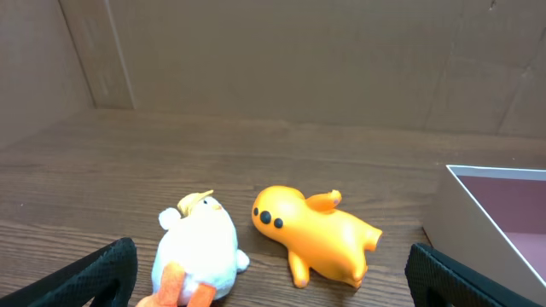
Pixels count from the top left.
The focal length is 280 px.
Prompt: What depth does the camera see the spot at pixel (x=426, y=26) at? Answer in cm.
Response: 49.4 centimeters

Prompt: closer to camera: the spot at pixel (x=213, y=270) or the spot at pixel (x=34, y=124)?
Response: the spot at pixel (x=213, y=270)

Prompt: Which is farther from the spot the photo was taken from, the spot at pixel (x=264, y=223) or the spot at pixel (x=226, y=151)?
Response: the spot at pixel (x=226, y=151)

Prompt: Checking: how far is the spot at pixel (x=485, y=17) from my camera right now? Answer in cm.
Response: 47.4 centimeters

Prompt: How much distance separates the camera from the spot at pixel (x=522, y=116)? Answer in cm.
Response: 55.0 centimeters

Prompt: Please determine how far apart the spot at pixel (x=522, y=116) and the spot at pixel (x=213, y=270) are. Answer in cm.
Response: 65.9 centimeters

